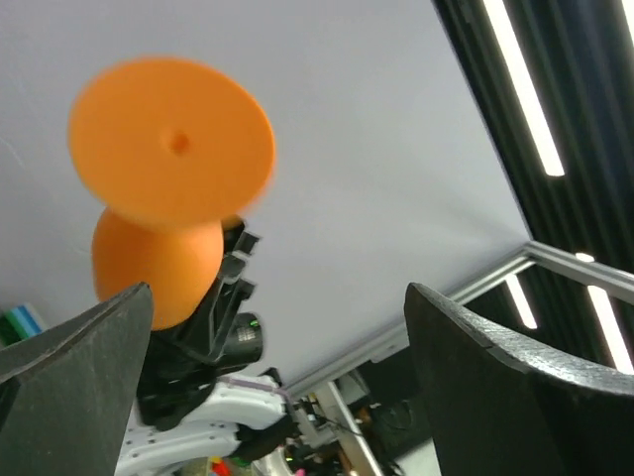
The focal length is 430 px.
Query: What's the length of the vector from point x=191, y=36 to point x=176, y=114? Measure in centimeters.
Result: 64.1
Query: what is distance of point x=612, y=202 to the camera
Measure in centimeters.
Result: 224.7
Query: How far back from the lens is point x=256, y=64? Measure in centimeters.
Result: 73.5
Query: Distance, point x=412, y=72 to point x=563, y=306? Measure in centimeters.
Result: 311.6
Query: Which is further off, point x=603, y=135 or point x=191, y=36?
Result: point x=603, y=135
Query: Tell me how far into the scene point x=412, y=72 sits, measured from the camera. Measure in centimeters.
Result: 79.2
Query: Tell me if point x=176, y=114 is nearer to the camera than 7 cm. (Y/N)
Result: N
